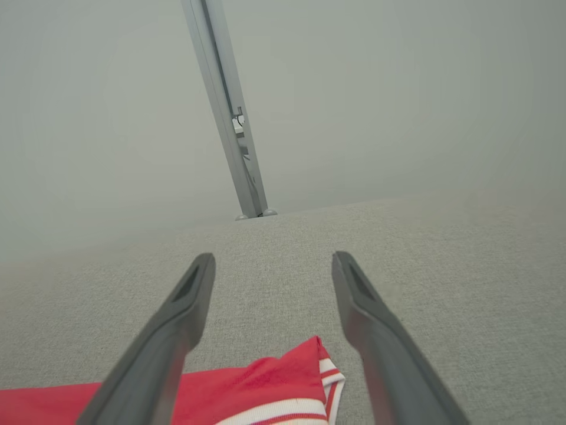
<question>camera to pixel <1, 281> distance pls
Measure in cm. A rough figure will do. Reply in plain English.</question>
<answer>Along the camera's viewing axis, pixel <1, 281> is 45 centimeters out.</answer>
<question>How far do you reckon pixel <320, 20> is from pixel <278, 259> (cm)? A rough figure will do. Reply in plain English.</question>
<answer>The distance of pixel <320, 20> from pixel <278, 259> is about 48 centimeters.</answer>
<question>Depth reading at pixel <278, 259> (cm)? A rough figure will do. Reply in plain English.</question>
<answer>Looking through the camera, pixel <278, 259> is about 34 centimeters away.</answer>
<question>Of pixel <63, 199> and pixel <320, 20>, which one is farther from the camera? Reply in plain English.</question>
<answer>From the camera's viewpoint, the farther of pixel <320, 20> and pixel <63, 199> is pixel <63, 199>.</answer>
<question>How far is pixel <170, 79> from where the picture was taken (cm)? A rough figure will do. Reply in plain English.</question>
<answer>Pixel <170, 79> appears at a camera distance of 61 centimeters.</answer>
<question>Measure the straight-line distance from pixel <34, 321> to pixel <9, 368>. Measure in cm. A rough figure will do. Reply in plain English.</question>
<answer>The Euclidean distance from pixel <34, 321> to pixel <9, 368> measures 7 centimeters.</answer>
